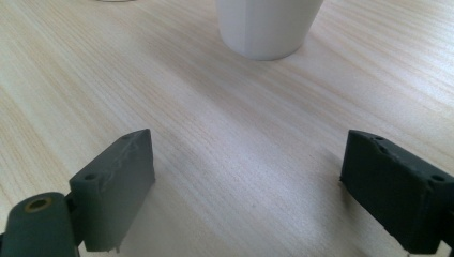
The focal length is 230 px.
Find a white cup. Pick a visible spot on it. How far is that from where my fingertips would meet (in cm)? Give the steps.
Where the fingertips would meet: pixel (245, 141), depth ≈ 11.2 cm
White cup: pixel (268, 27), depth ≈ 12.1 cm
Forward = object depth - fingertip depth = 12.1 - 11.2 = 0.9 cm
Right of the fingertips ≈ 1.3 cm
Down from the fingertips ≈ -5.9 cm
Total distance = √(forward² + right² + down²) = √(0.9² + 1.3² + (-5.9)²) = 6.1 cm
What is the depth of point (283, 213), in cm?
9.7
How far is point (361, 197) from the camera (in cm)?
8.1
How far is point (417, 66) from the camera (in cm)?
13.7
